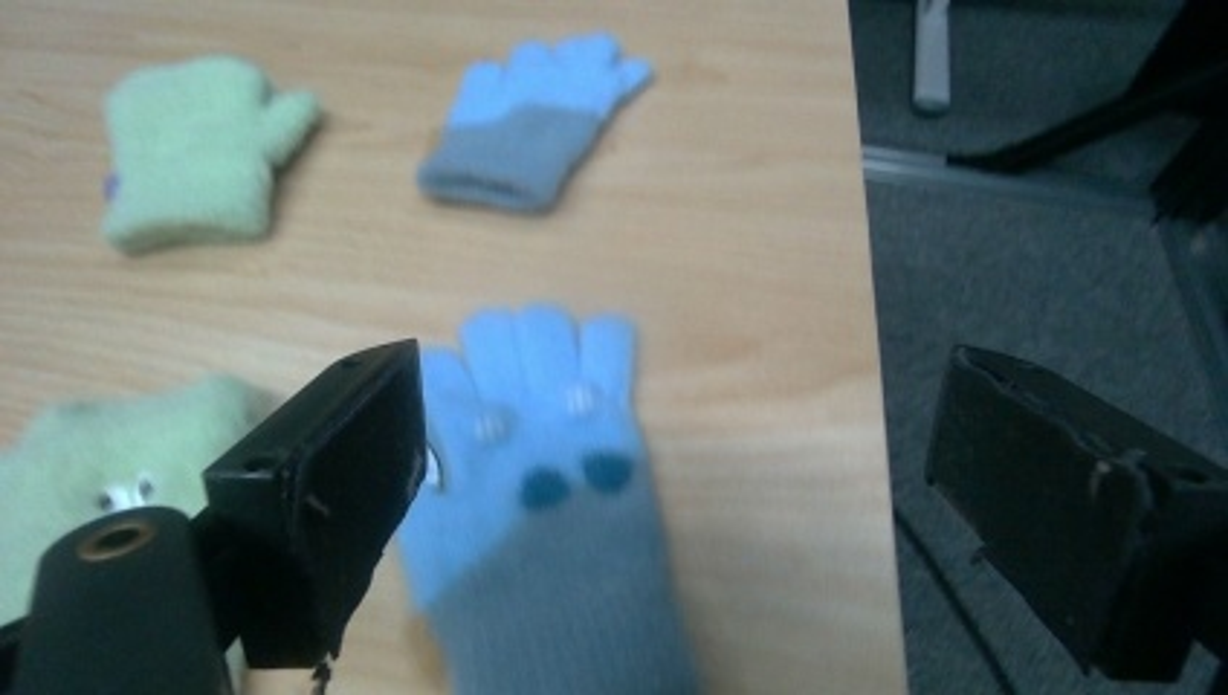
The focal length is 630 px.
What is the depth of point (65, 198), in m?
0.27
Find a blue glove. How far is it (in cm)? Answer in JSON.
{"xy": [534, 105], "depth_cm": 27.9}
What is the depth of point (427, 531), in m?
0.17
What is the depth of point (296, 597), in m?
0.07
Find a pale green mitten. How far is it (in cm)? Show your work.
Position in the image: (207, 128)
Edge pixels: (114, 152), (285, 159)
Apparent size = sqrt((285 - 114)**2 + (159 - 152)**2) = 171 px
True size ~ 6.9 cm
Depth = focal length * true size / apparent size = 630 * 6.9 / 171 = 25.4 cm
